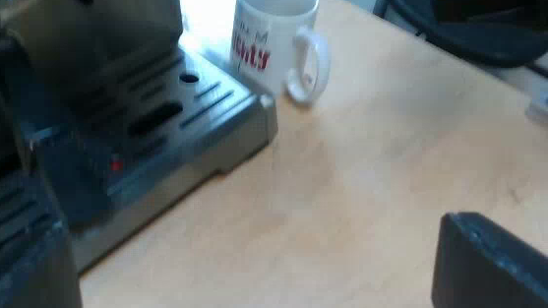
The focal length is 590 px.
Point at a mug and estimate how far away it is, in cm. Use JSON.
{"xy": [275, 36], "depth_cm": 55.6}
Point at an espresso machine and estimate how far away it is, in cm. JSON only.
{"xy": [68, 115], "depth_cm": 28.3}
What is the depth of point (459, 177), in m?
0.56
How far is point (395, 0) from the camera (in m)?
1.19
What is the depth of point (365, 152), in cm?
56.9
